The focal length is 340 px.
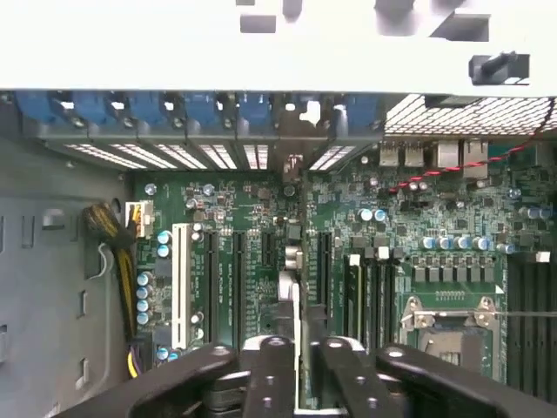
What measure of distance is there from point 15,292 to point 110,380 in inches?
4.43

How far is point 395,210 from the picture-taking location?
0.253 meters

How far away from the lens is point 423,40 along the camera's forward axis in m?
0.102

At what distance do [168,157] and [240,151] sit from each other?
0.045 meters

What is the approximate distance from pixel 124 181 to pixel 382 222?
18.7 cm

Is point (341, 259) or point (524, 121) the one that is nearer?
point (524, 121)

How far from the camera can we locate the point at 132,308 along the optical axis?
0.240 metres

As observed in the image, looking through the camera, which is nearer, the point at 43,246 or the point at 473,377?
the point at 473,377

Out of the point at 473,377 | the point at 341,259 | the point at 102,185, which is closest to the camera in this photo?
the point at 473,377

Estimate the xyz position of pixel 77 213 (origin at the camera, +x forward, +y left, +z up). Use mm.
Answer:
(183, 108, 0)

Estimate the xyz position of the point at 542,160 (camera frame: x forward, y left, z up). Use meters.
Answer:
(0.233, -0.182, 0.036)

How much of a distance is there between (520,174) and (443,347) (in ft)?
0.468

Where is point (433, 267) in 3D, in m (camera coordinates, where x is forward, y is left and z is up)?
(0.250, -0.114, -0.040)

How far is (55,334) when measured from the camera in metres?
0.165

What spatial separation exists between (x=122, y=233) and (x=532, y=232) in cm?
28.6

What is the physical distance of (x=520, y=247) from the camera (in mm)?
255

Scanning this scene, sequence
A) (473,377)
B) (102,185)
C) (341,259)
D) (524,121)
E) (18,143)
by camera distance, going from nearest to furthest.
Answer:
1. (473,377)
2. (18,143)
3. (524,121)
4. (102,185)
5. (341,259)

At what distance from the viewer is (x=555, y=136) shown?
21.6 centimetres

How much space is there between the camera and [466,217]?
10.02 inches

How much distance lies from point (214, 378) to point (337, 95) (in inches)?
4.25

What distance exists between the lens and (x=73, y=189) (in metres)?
0.179

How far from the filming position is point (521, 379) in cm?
25.5
